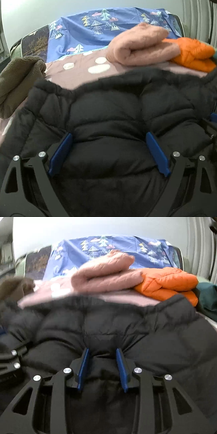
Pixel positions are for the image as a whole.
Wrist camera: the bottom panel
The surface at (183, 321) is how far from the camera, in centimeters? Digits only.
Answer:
12.3
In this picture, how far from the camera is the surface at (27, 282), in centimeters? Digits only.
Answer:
34.9
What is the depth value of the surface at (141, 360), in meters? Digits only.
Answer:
0.104
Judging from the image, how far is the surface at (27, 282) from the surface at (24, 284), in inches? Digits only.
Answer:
1.7
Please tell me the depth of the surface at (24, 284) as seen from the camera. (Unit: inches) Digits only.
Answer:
12.6
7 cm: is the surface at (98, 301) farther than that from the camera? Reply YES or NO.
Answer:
YES
